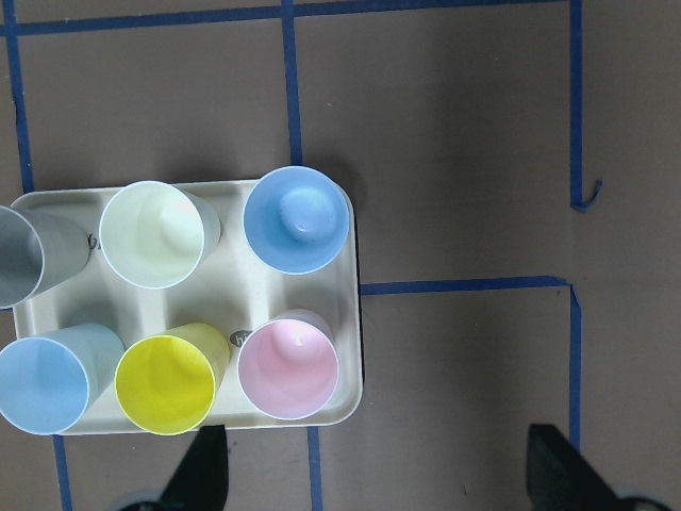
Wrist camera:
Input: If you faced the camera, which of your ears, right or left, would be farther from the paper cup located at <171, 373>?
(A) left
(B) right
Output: (A) left
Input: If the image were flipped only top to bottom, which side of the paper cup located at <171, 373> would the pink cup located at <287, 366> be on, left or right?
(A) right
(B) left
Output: (A) right
